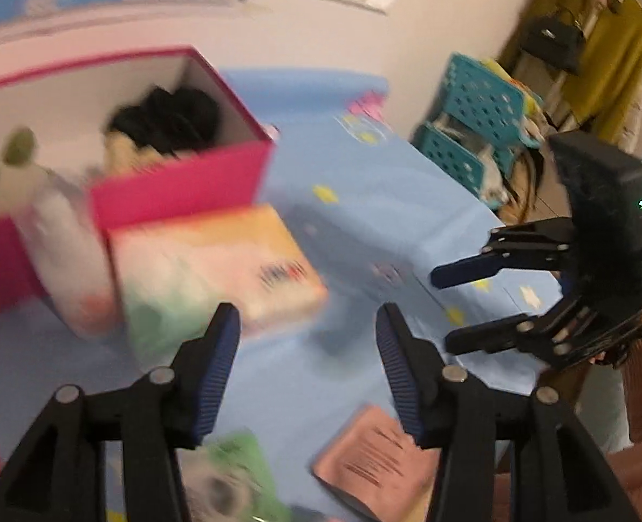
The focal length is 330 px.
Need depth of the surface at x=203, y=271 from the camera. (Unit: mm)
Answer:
187
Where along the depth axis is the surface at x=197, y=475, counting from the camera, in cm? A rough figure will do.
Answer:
15
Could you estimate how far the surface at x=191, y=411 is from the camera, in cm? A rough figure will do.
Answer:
7
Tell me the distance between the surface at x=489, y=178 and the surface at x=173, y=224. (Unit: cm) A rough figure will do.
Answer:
85
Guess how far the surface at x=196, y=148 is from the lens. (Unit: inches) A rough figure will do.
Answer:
11
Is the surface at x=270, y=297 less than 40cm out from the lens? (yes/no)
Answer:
yes
